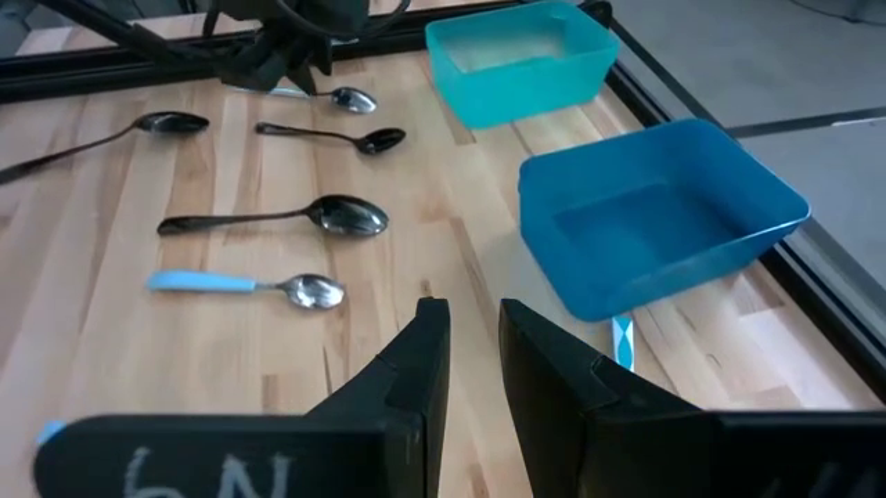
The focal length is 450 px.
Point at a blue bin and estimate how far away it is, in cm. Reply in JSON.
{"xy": [656, 208], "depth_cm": 40.5}
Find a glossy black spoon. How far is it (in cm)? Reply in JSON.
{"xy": [342, 215], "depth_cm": 39.1}
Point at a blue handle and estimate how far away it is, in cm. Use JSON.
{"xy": [170, 278], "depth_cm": 35.7}
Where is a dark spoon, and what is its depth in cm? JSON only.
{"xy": [170, 123], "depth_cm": 47.4}
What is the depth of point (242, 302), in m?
0.350
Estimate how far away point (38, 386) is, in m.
0.307
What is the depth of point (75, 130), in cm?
48.9
